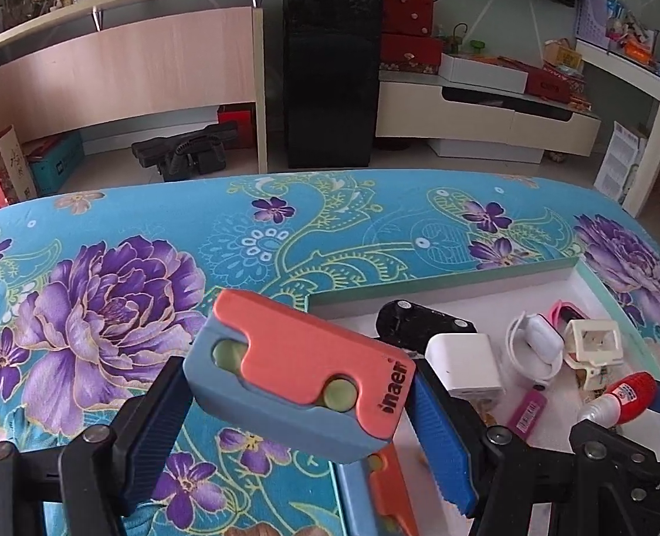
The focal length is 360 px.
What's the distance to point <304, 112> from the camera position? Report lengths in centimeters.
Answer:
Approx. 121.3 cm.
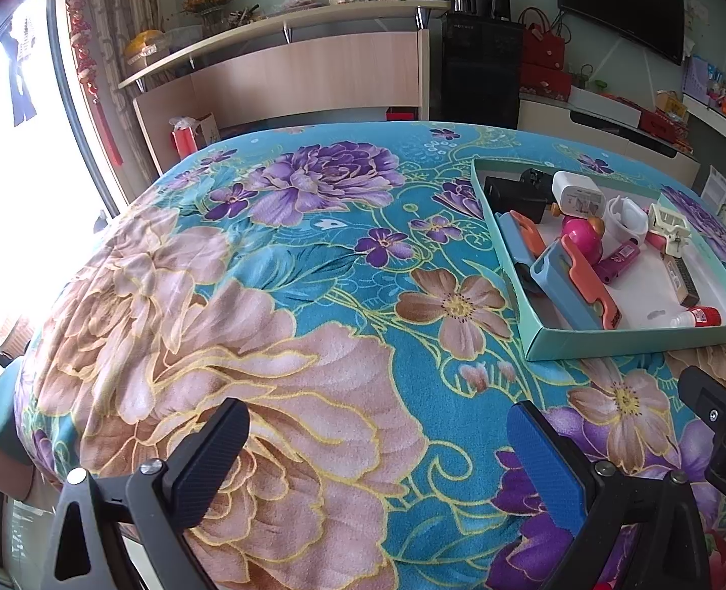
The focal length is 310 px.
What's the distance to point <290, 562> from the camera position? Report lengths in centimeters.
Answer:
Approx. 10.4 cm.
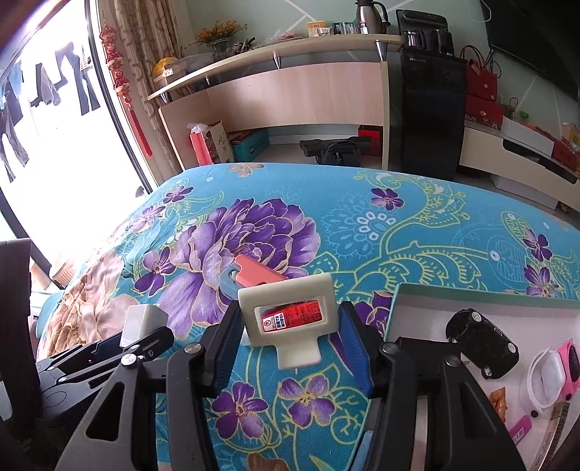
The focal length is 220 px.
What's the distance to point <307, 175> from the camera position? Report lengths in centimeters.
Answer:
Approx. 34.1 cm.
